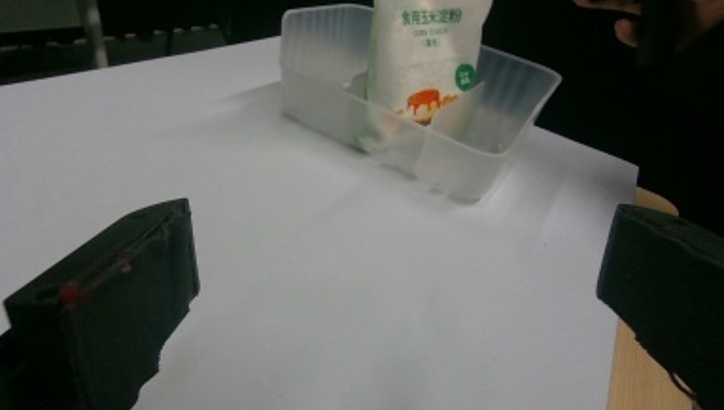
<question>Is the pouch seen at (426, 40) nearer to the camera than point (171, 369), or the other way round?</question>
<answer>Point (171, 369)</answer>
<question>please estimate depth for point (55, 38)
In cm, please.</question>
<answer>190.7 centimeters</answer>
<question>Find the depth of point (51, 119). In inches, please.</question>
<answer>12.8 inches</answer>
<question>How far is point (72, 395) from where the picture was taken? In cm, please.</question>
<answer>5.4 centimeters</answer>
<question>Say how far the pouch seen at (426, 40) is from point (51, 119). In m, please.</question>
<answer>0.312 meters</answer>
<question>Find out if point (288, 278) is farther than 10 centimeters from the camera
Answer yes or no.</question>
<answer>Yes</answer>
